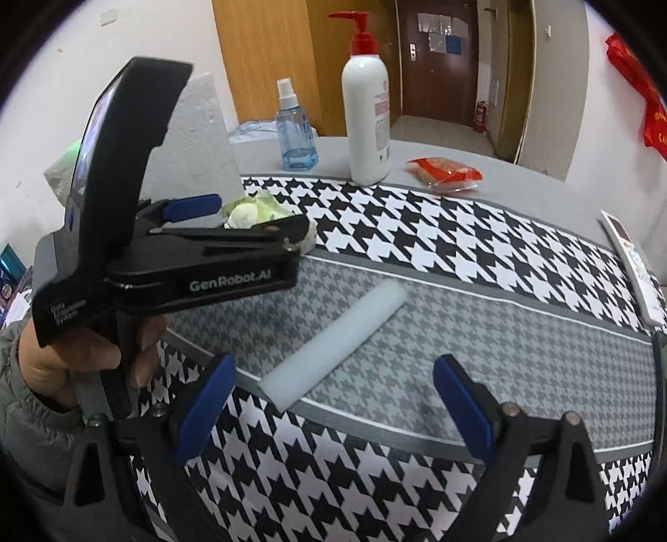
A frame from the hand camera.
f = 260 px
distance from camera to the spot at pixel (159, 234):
9.8 cm.
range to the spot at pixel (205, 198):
19.1 cm.
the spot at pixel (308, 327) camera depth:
16.5 cm.
